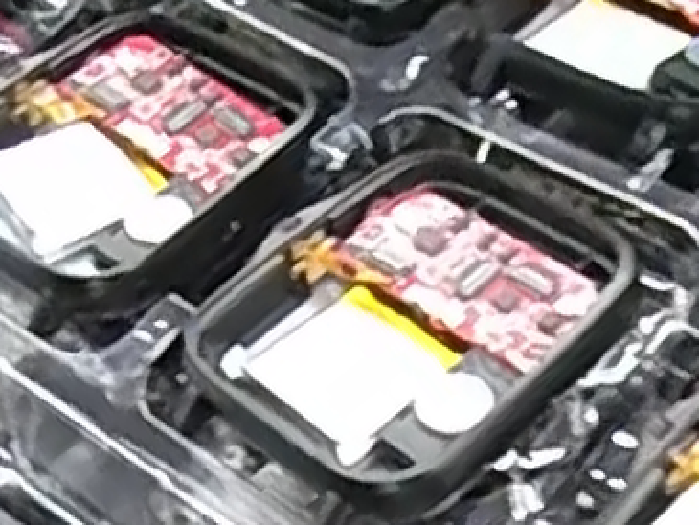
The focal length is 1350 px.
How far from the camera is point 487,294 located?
15.0 cm

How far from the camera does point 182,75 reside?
0.181 m

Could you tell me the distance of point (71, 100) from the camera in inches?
7.08

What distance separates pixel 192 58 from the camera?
18.3 cm

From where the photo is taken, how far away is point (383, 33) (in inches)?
7.08

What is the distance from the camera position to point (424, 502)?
0.440 feet

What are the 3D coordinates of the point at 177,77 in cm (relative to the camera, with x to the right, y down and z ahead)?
(-2.3, -2.5, 18.1)

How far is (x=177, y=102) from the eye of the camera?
0.179 m

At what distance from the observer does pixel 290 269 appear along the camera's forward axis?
6.25 inches

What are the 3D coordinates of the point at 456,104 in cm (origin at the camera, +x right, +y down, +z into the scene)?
(1.4, -2.0, 16.9)

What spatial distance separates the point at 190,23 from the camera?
0.185 meters
